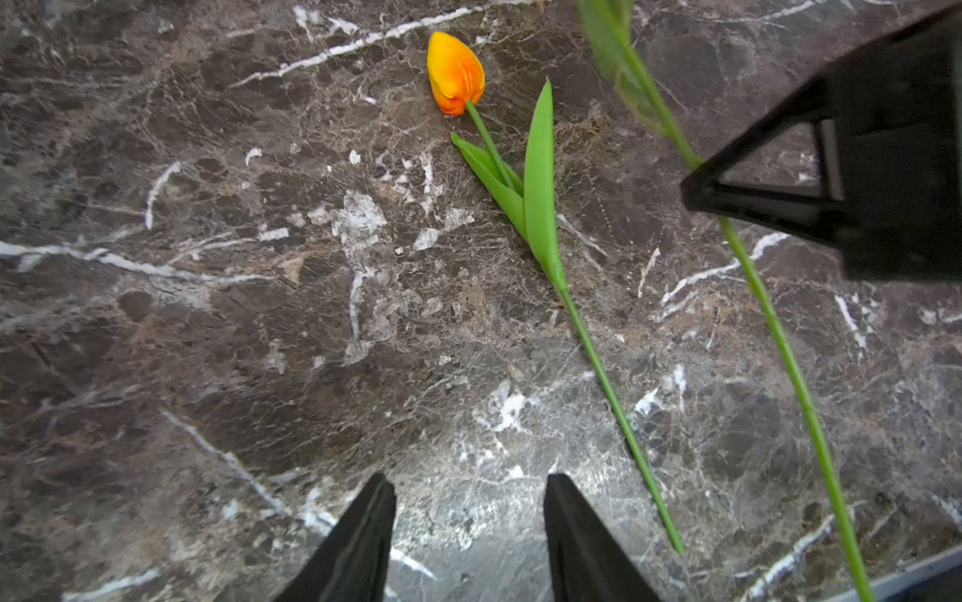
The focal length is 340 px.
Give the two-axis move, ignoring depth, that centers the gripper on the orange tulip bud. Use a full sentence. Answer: To center the orange tulip bud on the tool axis, the gripper moves 0.9 cm left and 11.3 cm up.
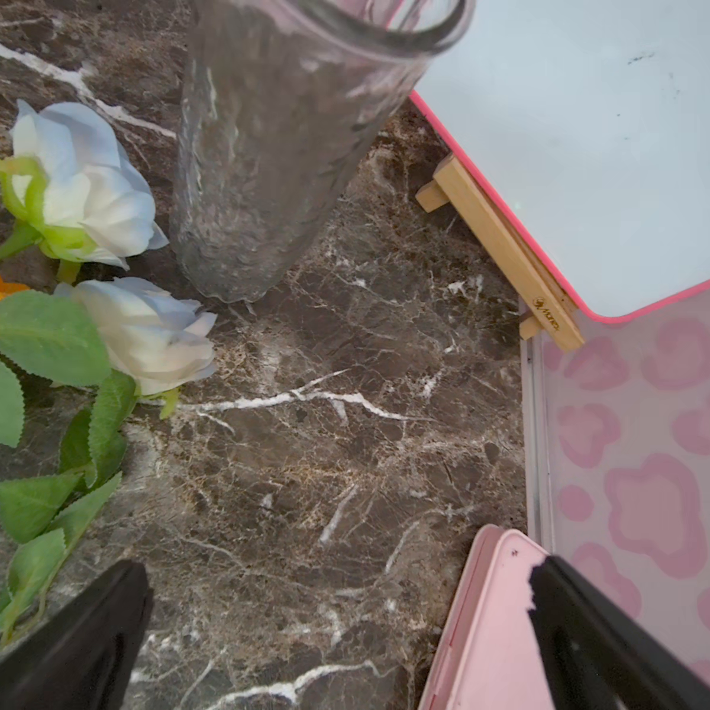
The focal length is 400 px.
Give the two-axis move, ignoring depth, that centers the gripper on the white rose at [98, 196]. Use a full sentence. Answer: To center the white rose at [98, 196] on the tool axis, the gripper moves 11.2 cm left and 6.7 cm up.
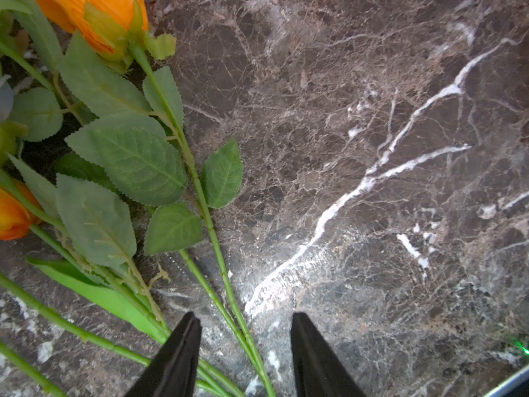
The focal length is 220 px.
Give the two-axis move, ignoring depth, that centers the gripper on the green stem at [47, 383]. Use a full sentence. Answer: To center the green stem at [47, 383] on the tool axis, the gripper moves 15.7 cm left and 11.4 cm down.
